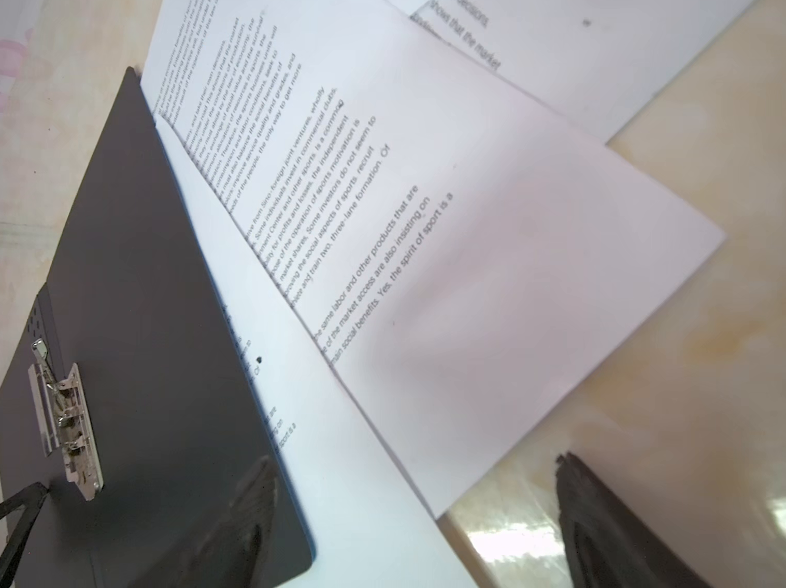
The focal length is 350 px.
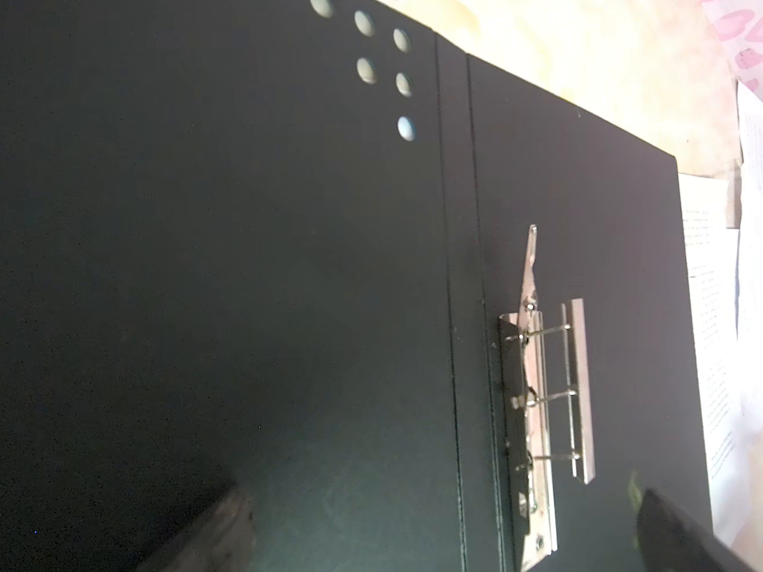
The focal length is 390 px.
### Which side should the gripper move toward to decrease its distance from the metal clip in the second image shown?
Right.

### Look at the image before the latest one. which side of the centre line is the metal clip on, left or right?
Left.

